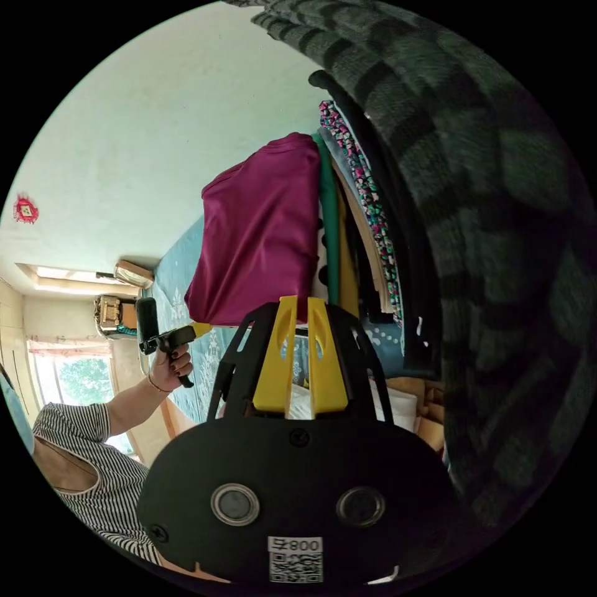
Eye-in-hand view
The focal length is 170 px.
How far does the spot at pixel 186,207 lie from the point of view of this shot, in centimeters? Approximately 61.6 cm.
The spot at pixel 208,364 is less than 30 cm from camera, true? No.
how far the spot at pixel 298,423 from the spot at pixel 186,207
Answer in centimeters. Approximately 89.7 cm.
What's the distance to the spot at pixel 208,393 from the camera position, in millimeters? Approximately 605 mm.
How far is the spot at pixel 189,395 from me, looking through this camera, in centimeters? Approximately 70.7 cm.
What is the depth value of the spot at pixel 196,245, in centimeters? Approximately 69.2 cm.
